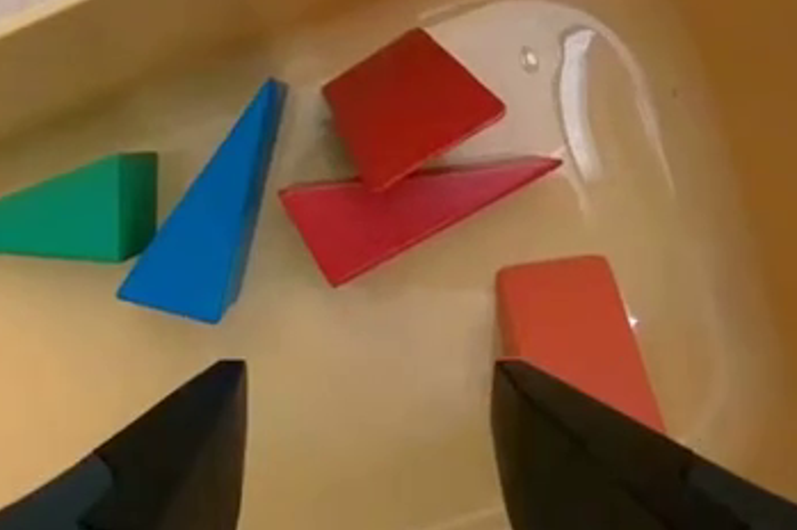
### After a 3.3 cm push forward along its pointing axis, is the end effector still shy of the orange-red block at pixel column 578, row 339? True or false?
true

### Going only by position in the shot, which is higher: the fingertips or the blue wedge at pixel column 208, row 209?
the blue wedge at pixel column 208, row 209

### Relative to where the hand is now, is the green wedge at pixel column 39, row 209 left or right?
left

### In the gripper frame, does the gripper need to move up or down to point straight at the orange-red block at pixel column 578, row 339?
down

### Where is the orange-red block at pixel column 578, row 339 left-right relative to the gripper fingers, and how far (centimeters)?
right by 5.3 cm

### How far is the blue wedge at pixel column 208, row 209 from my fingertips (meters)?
around 0.080 m

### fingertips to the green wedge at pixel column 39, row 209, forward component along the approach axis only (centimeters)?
around 8.2 cm

